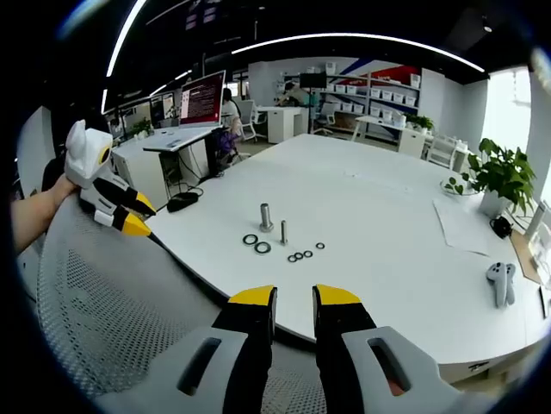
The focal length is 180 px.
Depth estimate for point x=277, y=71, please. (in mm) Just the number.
4799

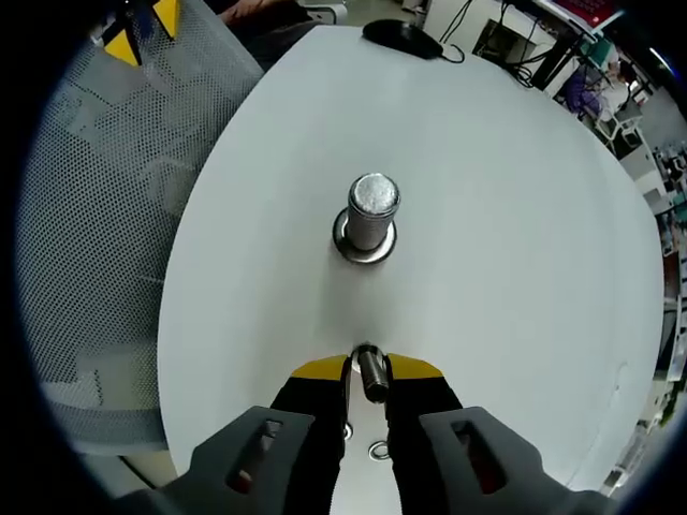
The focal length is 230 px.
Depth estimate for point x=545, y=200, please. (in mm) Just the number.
164

